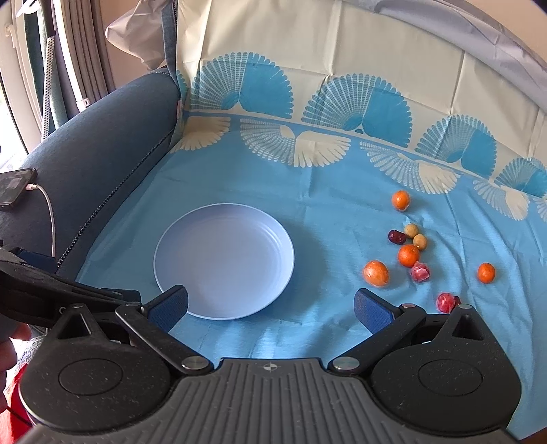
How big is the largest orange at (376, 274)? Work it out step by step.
Physical span ≈ 3.4 cm
Edge pixels: (369, 284), (384, 264)
Span in pixels = sqrt((384 - 369)^2 + (284 - 264)^2) = 25 px
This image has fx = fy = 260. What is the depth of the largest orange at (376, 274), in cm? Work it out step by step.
Distance from the camera = focal length * physical span / span in pixels = 260 * 3.4 / 25 = 35.4 cm
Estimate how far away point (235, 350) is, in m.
0.281
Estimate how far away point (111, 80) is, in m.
0.768
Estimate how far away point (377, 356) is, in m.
0.060
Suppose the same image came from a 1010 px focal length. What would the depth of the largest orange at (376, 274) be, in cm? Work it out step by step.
Distance from the camera = focal length * physical span / span in pixels = 1010 * 3.4 / 25 = 137.4 cm
